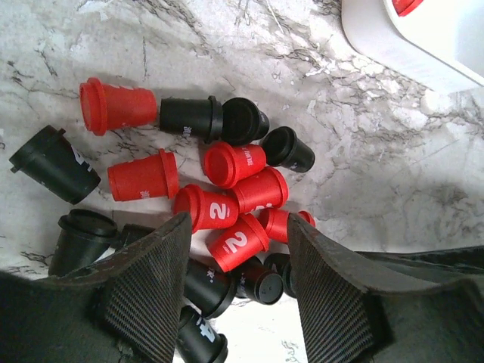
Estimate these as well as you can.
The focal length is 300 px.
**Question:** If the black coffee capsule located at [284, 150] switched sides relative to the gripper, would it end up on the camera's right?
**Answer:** no

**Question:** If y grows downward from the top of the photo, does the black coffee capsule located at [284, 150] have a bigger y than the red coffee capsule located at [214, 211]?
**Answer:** no

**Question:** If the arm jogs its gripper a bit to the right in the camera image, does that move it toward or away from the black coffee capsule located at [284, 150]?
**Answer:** toward

